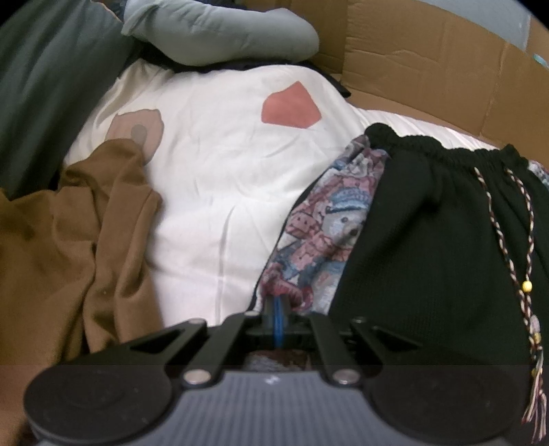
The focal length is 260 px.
How far into the scene is point (x=477, y=249), counting from the camera? A rough figure will do. Answer: 16 cm
Depth of point (x=472, y=228) minus depth of point (x=166, y=313)? A rough figure will do. Answer: 2 cm
Guess how far point (x=295, y=254) is from the lens. A rough figure will do. Answer: 16 cm
depth of point (x=341, y=181)
A rough figure will do. Answer: 19 cm
What's the distance from my viewpoint to point (x=318, y=229)? A rough figure will do. Answer: 17 cm
